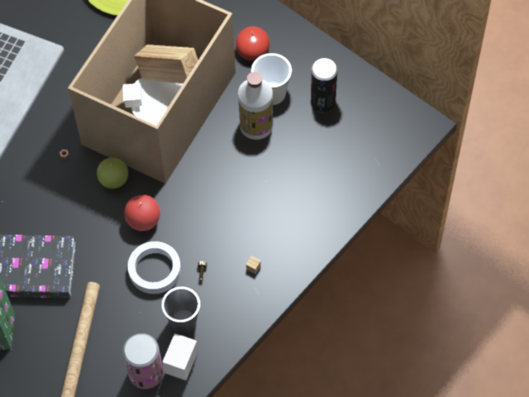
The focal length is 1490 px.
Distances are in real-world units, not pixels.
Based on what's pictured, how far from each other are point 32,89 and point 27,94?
0.051ft

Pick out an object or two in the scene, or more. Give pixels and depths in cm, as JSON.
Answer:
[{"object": "cup", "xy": [274, 74], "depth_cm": 311.9}, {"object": "block", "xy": [165, 63], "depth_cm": 303.5}]

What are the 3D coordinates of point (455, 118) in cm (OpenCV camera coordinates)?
(39.6, -16.5, 307.9)

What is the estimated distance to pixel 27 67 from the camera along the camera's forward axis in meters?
3.158

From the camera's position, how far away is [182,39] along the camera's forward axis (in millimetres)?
3138

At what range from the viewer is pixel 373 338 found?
3.522 metres

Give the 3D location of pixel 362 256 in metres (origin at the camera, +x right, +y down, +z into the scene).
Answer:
(0.238, 0.142, 3.622)

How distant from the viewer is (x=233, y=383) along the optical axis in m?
3.474

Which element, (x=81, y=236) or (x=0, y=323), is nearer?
(x=0, y=323)

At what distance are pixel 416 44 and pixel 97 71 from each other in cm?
63.8

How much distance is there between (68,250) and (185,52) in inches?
18.35

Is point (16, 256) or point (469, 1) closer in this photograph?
point (469, 1)

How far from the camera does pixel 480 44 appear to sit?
9.307ft

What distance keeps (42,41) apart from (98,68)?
26.9 cm

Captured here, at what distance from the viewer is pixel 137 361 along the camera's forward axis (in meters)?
2.726

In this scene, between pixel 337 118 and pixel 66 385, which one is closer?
pixel 66 385

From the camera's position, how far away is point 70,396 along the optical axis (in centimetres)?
280.1

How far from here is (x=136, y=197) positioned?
2.956 meters
